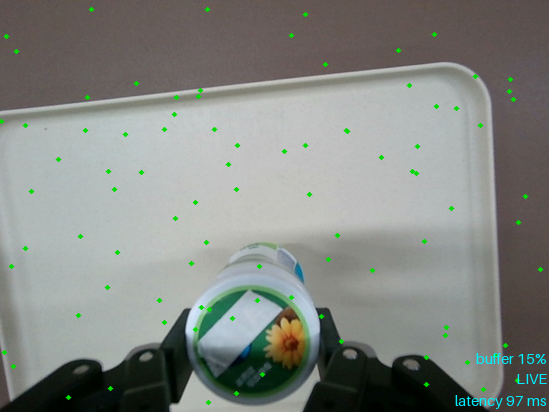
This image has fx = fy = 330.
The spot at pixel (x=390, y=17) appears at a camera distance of 25cm.
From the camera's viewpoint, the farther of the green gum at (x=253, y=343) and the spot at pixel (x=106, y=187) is the spot at pixel (x=106, y=187).
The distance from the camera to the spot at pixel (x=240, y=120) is 25cm.
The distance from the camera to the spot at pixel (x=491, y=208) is 25cm.
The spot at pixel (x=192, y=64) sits 25cm from the camera.
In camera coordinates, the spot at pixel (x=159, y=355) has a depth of 11cm.
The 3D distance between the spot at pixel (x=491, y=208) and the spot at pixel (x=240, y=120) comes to 20cm.
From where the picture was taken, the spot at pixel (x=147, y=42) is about 25cm away.
